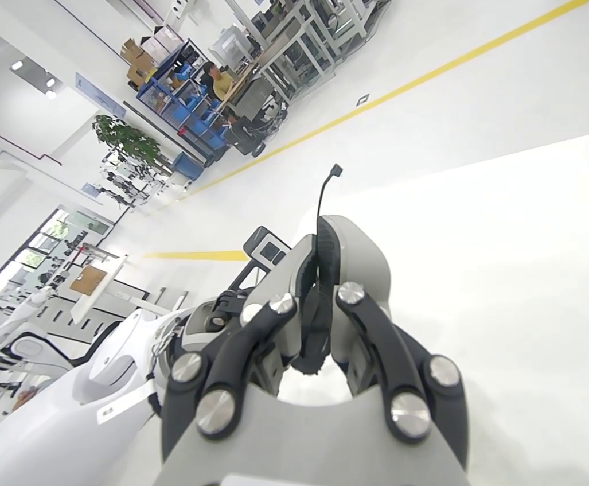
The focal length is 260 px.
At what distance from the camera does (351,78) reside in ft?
8.996

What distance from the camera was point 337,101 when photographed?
2682 mm

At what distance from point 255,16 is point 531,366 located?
5.051m

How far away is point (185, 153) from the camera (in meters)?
5.197

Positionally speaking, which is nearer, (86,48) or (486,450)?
(486,450)

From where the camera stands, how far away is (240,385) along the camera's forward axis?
0.069 metres

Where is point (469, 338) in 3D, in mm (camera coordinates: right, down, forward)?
(186, 99, 257)

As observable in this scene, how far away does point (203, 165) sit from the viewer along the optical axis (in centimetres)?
530.0

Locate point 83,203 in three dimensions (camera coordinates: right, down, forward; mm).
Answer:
(-4405, -865, 5764)

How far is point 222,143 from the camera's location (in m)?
4.838

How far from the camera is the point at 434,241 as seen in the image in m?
0.345

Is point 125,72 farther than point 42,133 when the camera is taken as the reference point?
No

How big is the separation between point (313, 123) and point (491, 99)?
6.084ft

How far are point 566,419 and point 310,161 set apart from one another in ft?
7.735

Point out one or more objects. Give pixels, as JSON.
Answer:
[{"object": "zip tie", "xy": [320, 199]}]

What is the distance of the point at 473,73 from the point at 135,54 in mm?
4862

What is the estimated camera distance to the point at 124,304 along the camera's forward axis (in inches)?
118.83

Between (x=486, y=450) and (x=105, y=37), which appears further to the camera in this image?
(x=105, y=37)
